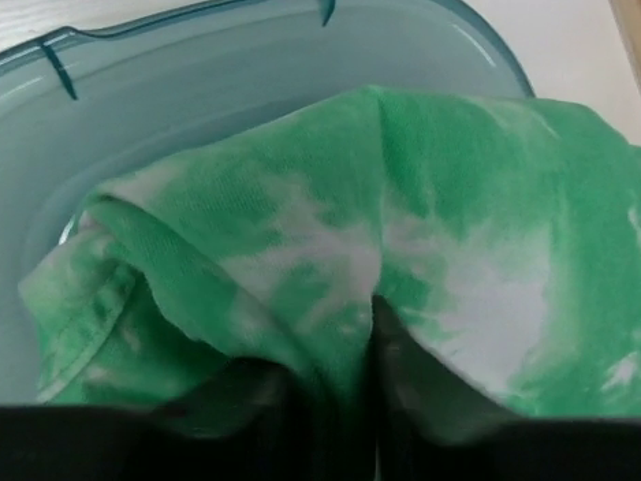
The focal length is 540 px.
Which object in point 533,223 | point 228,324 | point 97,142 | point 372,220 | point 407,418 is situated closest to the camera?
point 407,418

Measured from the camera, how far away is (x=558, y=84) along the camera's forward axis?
33.5cm

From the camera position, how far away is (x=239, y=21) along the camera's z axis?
196 millimetres

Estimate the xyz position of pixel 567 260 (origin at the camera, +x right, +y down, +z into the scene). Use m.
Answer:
(0.073, 0.006, 0.154)

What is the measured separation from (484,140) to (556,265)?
0.04 meters

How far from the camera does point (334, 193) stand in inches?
4.85

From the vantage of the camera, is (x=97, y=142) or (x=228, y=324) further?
(x=97, y=142)

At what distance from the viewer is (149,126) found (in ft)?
0.71

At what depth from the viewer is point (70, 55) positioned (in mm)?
174

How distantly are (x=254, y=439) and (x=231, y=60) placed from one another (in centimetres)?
17.4

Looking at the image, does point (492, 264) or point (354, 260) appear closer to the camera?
point (354, 260)

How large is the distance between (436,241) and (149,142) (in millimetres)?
139

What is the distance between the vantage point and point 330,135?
130 millimetres

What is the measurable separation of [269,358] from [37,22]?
0.731 feet

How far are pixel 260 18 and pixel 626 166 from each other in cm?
13.9

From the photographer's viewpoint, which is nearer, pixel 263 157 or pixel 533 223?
pixel 263 157

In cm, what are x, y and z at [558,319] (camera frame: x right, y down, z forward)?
(7.0, 2.3, 15.4)

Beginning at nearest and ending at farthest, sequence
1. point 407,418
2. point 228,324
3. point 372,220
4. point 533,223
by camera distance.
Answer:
1. point 407,418
2. point 228,324
3. point 372,220
4. point 533,223

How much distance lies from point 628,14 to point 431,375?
36.2cm

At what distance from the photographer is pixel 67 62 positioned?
17.4 centimetres

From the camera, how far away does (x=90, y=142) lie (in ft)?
0.67

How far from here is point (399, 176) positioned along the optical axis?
0.447ft

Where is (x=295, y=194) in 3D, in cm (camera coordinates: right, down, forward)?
(-0.5, -1.0, 12.0)
